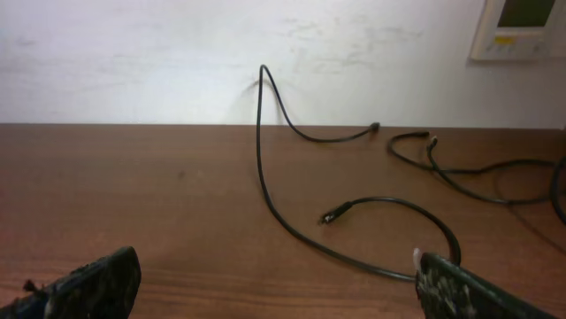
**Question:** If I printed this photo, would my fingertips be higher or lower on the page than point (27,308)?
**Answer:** higher

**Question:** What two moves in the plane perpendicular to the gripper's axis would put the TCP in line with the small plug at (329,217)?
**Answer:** 0.059 meters right / 0.142 meters down

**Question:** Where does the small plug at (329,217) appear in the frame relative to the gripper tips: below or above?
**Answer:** above

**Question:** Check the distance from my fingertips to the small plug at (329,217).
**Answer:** about 0.269 meters

